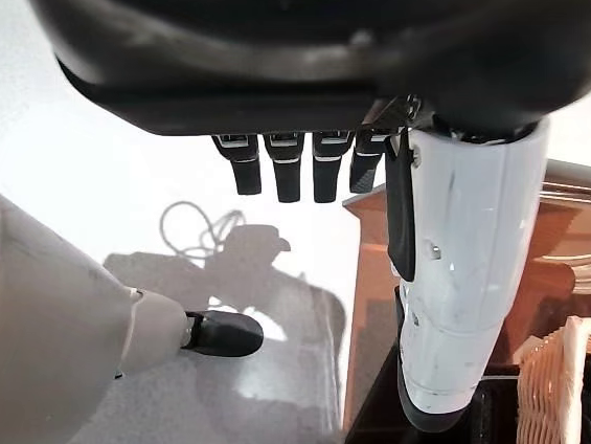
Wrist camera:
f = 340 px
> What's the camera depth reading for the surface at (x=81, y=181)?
About 0.529m
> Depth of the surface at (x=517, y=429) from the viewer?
About 0.231m
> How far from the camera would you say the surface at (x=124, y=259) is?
About 0.509m
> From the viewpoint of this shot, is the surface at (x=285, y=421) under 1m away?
Yes
